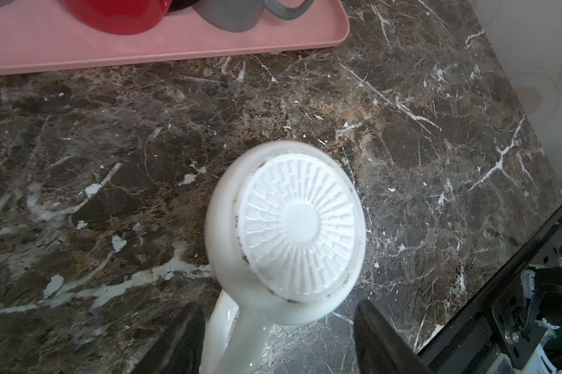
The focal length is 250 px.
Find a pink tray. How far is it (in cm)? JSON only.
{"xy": [28, 36], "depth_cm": 17.5}
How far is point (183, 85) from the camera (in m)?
0.214
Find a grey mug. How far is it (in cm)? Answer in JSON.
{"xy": [232, 6], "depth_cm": 21.7}
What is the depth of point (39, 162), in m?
0.162
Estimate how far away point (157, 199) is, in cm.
18.4
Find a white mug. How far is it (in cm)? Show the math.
Pixel: (286, 220)
Opposite edges: (211, 266), (359, 272)
Span in pixels = √((359 − 211)² + (272 − 266)²) = 148 px
Actual span ≈ 7.8 cm
Distance = focal length × actual span ÷ span in pixels = 250 × 7.8 ÷ 148 = 13.2 cm
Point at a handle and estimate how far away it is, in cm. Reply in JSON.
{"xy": [288, 14], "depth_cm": 23.0}
